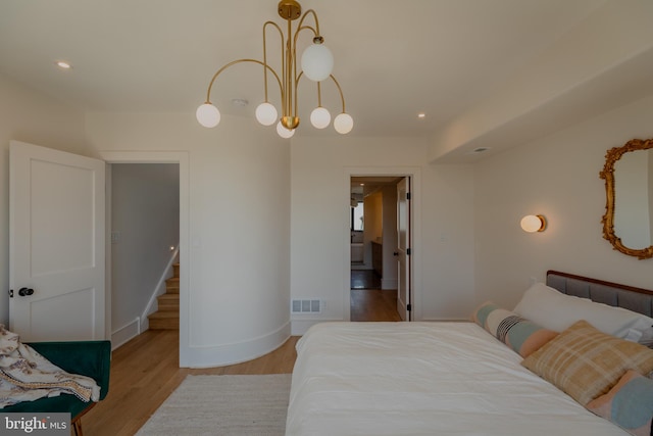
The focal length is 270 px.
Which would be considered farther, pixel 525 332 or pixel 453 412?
pixel 525 332

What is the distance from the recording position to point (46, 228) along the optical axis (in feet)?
7.10

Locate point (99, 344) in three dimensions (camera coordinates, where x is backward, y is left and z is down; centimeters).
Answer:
(-174, 148, 82)

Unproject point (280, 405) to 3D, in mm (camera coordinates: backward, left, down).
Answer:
(-2088, 361, 1461)

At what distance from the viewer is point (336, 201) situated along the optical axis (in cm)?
347

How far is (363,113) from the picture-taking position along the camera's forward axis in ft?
8.93

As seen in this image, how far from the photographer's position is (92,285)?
2.52 meters

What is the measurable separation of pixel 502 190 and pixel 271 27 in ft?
9.19

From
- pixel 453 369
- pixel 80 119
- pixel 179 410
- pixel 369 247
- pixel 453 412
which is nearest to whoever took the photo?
pixel 453 412

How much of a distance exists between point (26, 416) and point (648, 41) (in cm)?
349

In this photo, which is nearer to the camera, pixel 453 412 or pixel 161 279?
pixel 453 412

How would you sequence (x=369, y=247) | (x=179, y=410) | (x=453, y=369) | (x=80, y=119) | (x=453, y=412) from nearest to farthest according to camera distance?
(x=453, y=412)
(x=453, y=369)
(x=179, y=410)
(x=80, y=119)
(x=369, y=247)

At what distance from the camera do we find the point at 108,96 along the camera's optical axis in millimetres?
2379

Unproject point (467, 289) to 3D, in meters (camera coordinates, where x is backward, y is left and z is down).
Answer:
(-3.51, -1.85, 0.93)

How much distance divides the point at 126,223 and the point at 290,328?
2391 mm

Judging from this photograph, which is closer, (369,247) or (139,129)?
(139,129)

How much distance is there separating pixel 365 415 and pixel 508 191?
2754mm

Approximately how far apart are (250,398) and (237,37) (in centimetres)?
260

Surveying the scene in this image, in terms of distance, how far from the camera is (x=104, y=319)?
2691mm

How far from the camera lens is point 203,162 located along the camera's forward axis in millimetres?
2744

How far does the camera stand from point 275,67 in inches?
75.0

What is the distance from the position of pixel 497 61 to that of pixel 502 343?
74.8 inches

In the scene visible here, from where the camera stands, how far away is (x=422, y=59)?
182 cm
